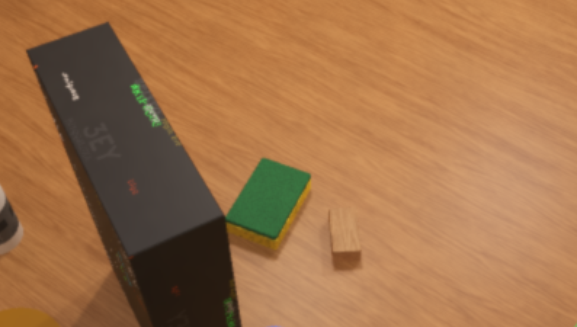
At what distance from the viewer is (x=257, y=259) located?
765mm

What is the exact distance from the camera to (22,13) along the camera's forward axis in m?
1.003

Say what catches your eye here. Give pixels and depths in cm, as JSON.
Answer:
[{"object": "sponge", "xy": [268, 202], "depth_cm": 77.8}, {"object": "box", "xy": [150, 220], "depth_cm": 44.6}]

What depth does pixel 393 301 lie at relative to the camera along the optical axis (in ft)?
2.401

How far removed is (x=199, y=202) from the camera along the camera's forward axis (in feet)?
1.488
